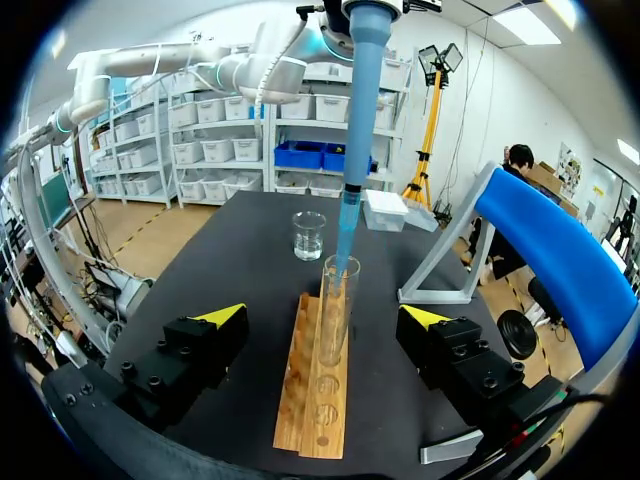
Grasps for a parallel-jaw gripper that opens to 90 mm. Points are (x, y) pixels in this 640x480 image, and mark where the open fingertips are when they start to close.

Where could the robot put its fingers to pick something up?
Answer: [[287, 231], [329, 233]]

